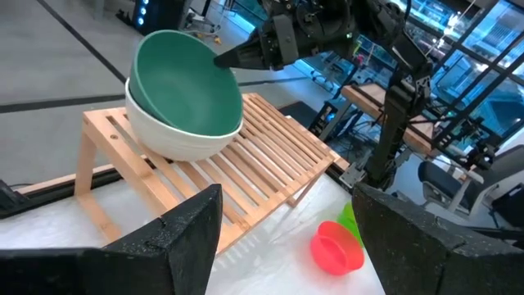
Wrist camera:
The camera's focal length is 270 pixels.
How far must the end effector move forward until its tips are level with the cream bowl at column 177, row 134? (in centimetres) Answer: 18.2 cm
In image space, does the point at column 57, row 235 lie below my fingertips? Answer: Yes
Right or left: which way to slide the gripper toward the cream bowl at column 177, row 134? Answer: Left
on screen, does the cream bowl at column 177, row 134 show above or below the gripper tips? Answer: Above
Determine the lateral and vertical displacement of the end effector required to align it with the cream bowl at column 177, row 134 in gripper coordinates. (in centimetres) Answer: 10.6 cm to the left, then 2.8 cm down
